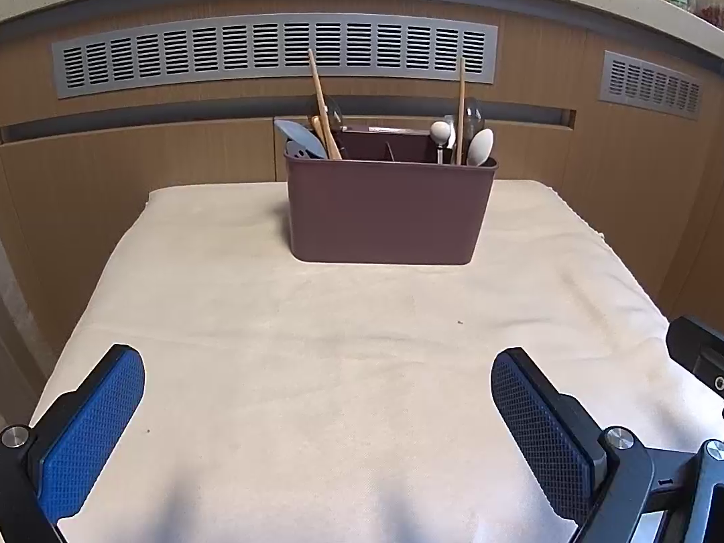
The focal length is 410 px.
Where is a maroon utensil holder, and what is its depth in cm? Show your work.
Position in the image: (413, 209)
Edge pixels: (288, 195), (487, 201)
Apparent size = sqrt((487 - 288)^2 + (201 - 195)^2) = 199 px
True size: about 17.4 cm
Distance = focal length * true size / apparent size = 410 * 17.4 / 199 = 35.8 cm
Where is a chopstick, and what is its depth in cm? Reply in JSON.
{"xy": [323, 118], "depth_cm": 37.2}
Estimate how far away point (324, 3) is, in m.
0.431
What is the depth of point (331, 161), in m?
0.325
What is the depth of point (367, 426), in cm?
23.0
